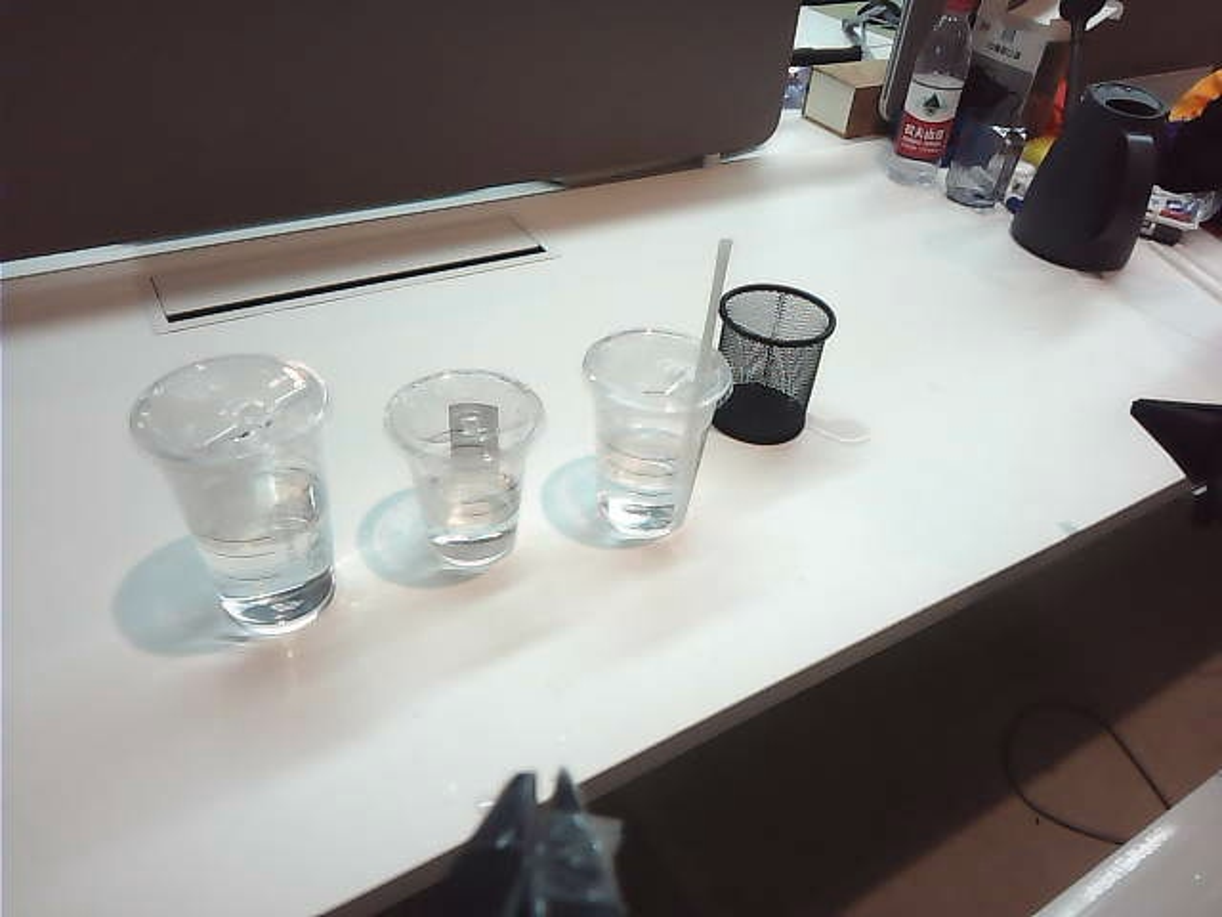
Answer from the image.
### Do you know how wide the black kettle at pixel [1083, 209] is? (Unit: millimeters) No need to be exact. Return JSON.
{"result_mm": 115}

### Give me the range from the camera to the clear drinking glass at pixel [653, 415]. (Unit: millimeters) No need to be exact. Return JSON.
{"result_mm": 531}

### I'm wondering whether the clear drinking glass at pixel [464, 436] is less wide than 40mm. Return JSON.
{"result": false}

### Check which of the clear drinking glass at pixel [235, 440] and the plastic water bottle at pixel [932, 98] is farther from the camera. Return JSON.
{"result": "plastic water bottle"}

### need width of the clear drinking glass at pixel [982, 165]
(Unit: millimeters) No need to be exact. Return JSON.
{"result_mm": 73}

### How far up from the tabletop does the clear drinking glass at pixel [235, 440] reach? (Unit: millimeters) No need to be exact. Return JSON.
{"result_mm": 150}

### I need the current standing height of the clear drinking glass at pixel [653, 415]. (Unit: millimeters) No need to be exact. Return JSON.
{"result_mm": 124}

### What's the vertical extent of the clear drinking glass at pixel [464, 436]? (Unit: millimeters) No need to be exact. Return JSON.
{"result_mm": 114}

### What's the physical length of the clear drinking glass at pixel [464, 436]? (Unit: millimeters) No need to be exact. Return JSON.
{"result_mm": 121}

